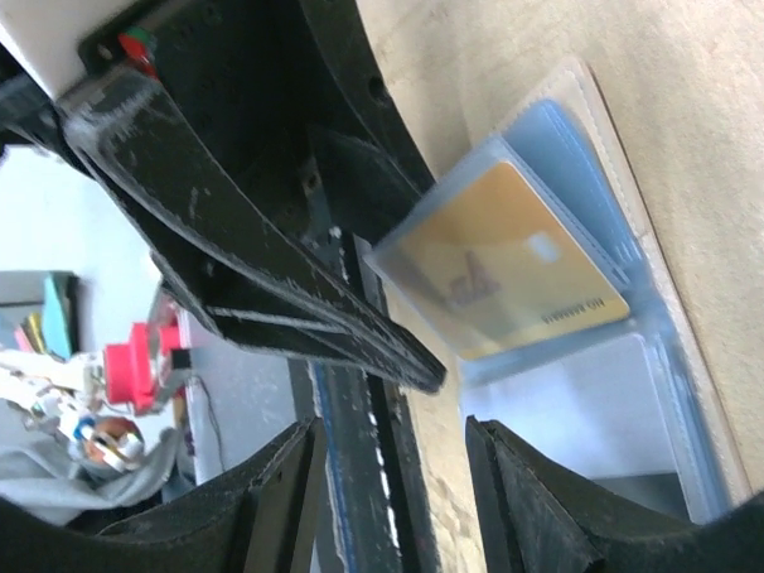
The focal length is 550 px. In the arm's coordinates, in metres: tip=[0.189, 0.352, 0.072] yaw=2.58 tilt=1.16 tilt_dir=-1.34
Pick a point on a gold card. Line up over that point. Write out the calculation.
Gold card: pixel (503, 259)
Spot straight below the gripper: (543, 382)
Error right in the image ≈ -0.003 m
Error up in the image ≈ 0.039 m
Image right, in the arm's axes = (cos(yaw), sin(yaw)) = (cos(2.58), sin(2.58)) = (-0.846, 0.533)
Image up, in the arm's axes = (-sin(yaw), cos(yaw)) = (-0.533, -0.846)
Move = error right × image right + error up × image up = -0.003 × (-0.846, 0.533) + 0.039 × (-0.533, -0.846) = (-0.018, -0.035) m
Goal = tip + move = (0.189, 0.352) + (-0.018, -0.035) = (0.171, 0.317) m
Distance to move = √((-0.018)² + (-0.035)²) = 0.039 m
Lined up before the move (within 0.02 m)? 0.039 ≥ 0.02, so no
